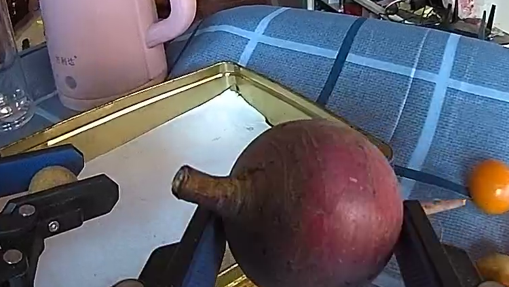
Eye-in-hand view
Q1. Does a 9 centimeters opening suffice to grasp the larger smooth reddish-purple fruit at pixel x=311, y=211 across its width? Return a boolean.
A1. true

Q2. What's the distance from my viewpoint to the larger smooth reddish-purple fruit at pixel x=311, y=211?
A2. Looks like 8.9 centimeters.

